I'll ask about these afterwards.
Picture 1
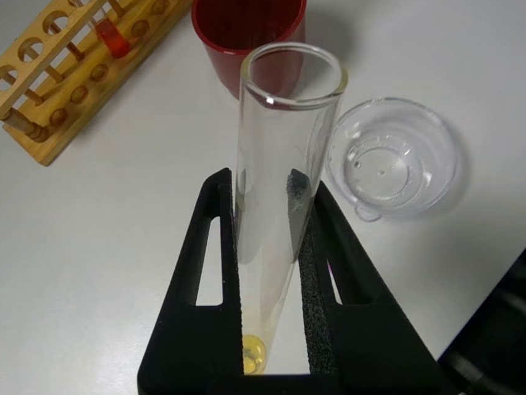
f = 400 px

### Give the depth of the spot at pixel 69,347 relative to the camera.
Its depth is about 320 mm.

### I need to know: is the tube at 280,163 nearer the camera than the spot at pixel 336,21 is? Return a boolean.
True

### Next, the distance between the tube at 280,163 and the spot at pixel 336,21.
It comes to 315 mm.

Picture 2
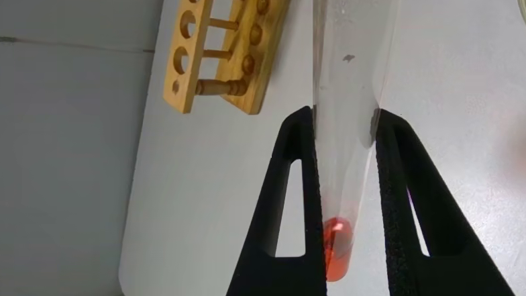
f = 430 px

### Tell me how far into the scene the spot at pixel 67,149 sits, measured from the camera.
The spot at pixel 67,149 sits about 577 mm away.

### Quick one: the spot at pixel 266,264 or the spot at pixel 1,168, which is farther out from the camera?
The spot at pixel 1,168 is more distant.

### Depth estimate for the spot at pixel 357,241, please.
Estimated at 347 mm.

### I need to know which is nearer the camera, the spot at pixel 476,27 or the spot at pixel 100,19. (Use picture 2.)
I'd say the spot at pixel 476,27.

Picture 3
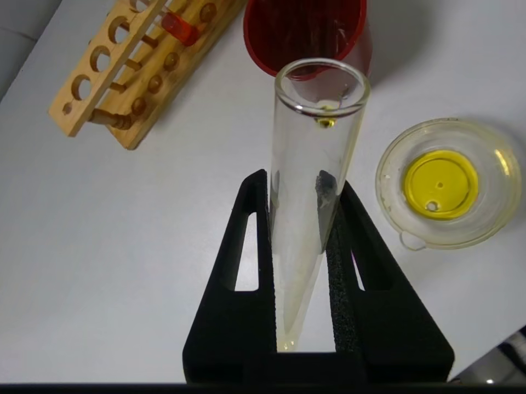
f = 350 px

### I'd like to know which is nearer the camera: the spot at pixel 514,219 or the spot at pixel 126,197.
The spot at pixel 514,219, by the look of it.

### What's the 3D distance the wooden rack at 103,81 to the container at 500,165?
My estimate is 314 mm.

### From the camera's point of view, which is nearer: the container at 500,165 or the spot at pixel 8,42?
Looks like the container at 500,165.

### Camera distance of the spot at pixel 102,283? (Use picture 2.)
The camera is 712 mm from the spot at pixel 102,283.

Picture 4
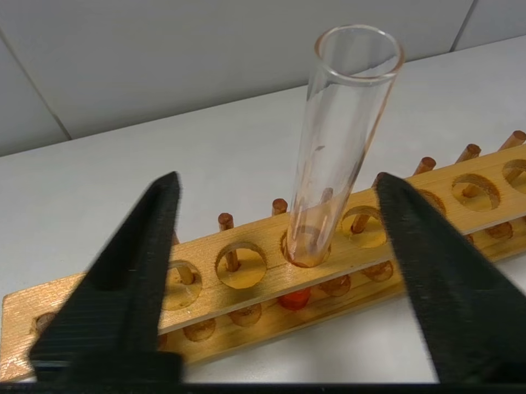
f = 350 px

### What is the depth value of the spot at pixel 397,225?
Depth: 102 mm.

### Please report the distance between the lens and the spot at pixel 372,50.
The depth is 74 mm.

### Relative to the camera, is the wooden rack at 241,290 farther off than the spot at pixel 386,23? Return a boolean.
False

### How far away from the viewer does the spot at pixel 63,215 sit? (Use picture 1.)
352 mm from the camera.

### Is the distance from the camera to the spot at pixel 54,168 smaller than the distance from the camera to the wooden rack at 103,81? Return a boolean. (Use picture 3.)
False

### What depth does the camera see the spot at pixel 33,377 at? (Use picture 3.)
It's about 445 mm away.

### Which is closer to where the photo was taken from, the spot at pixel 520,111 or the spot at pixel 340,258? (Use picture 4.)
The spot at pixel 340,258 sits closer.

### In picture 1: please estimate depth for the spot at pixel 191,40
380 mm from the camera.

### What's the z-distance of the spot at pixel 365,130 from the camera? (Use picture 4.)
Maybe 81 mm.

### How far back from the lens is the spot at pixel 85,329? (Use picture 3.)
Roughly 412 mm.

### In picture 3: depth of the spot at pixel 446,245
It's roughly 244 mm from the lens.

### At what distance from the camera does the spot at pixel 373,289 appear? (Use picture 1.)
The depth is 87 mm.

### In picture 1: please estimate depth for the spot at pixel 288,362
The spot at pixel 288,362 sits about 297 mm away.

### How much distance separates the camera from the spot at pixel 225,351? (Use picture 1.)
It's roughly 73 mm from the lens.

